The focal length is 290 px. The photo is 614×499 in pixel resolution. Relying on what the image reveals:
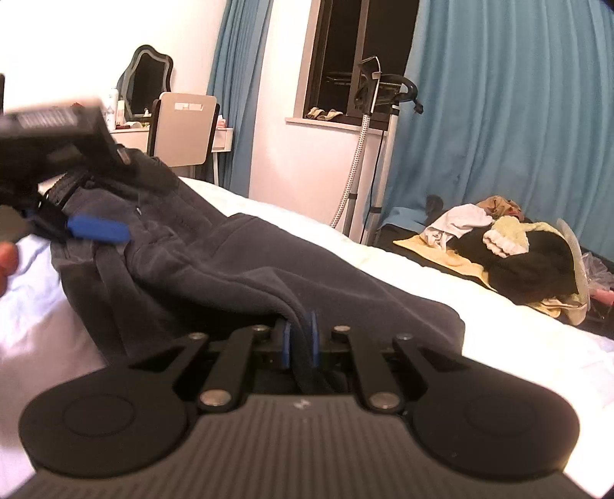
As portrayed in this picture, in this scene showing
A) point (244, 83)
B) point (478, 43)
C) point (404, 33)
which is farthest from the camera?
point (244, 83)

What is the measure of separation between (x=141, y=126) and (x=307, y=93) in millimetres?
984

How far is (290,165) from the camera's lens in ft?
5.513

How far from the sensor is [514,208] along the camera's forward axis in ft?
3.192

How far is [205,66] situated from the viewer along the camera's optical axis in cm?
163.2

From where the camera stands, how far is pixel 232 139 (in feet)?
5.463

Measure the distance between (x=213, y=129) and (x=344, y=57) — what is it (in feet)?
2.973

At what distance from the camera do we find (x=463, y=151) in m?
1.105

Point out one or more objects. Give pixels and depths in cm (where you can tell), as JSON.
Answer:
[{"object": "garment steamer stand", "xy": [384, 163], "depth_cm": 103.1}, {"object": "chair", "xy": [184, 127], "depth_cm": 107.2}, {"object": "white bed", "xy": [518, 338]}]

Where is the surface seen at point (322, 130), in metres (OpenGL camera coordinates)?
(0.110, 0.663, -1.510)

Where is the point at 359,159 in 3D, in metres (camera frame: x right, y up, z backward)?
(0.239, 0.377, -1.150)

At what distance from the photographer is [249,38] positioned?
1.468m

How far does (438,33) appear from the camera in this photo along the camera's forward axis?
37.32 inches

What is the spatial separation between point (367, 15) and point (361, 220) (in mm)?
1231

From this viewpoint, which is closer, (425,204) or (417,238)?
(417,238)

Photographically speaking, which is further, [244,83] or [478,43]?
[244,83]

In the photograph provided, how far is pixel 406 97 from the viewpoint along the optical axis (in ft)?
2.899

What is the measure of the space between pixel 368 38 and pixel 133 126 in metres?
1.378
